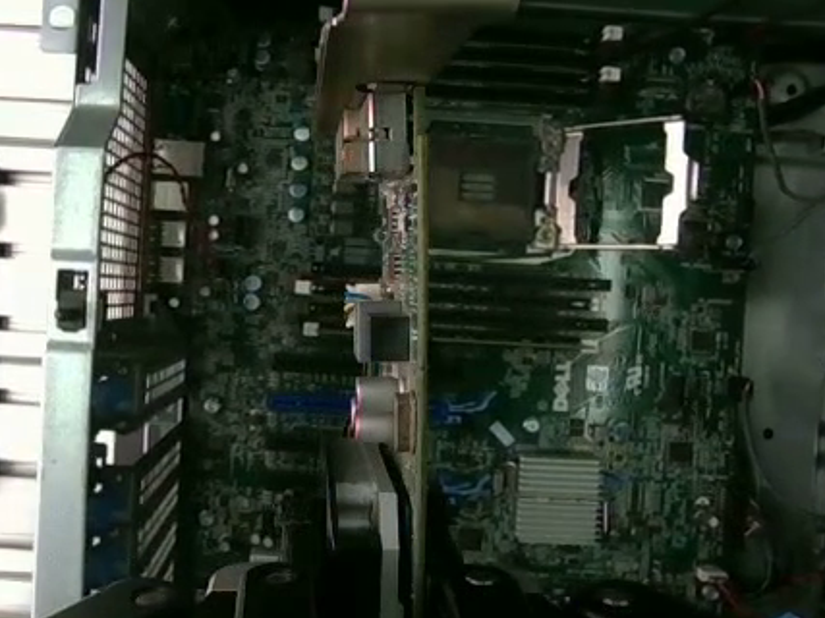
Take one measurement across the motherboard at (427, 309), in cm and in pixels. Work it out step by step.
Physical size ≈ 29.7 cm
Edges: (162, 302), (740, 319)
Size in pixels = sqrt((740 - 162)^2 + (319 - 302)^2) = 578 px
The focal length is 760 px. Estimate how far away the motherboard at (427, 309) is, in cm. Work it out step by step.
Distance = focal length * physical size / size in pixels = 760 * 29.7 / 578 = 39.1 cm
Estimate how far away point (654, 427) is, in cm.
39.3
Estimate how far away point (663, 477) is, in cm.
39.3
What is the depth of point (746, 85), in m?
0.390
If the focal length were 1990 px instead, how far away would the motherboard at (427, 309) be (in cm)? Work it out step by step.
Distance = focal length * physical size / size in pixels = 1990 * 29.7 / 578 = 102.3 cm
